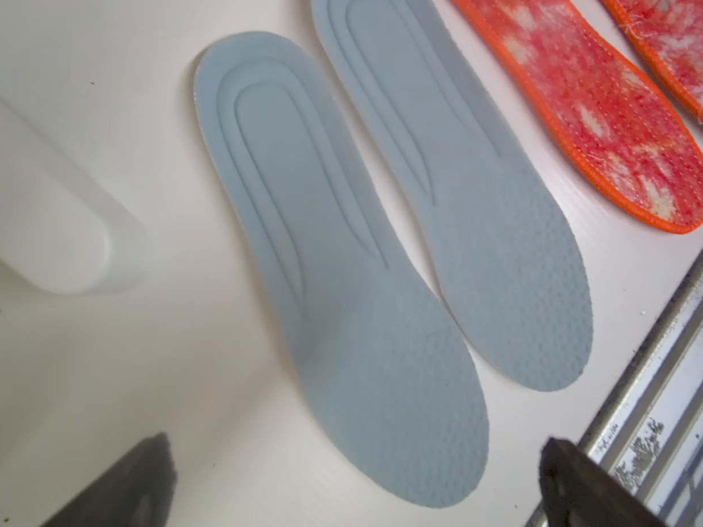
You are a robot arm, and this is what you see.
The surface at [627, 47] vs the grey-blue insole near [344, 269]: how much deeper into the scene is the first? In mm, please.
33 millimetres
The surface at [271, 175] from the surface at [247, 391], distance? In mm, please.
99 millimetres
i need the depth for the surface at [247, 391]
In mm, please.
188 millimetres
